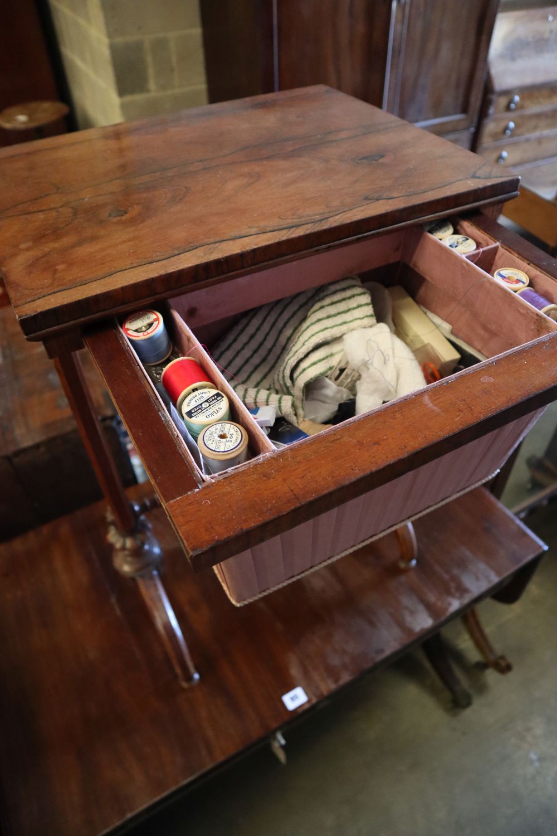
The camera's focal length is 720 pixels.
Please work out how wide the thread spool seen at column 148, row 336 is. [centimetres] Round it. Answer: That'd be about 3 centimetres.
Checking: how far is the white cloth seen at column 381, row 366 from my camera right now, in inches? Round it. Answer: Maybe 31 inches.
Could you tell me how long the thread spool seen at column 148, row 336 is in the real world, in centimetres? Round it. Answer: Best guess, 5 centimetres.
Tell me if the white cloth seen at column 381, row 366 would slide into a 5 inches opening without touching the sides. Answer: yep
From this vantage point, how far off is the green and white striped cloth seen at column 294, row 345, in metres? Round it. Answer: About 0.85 metres.
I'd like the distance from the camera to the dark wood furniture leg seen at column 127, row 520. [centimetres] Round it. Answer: 98 centimetres, roughly.
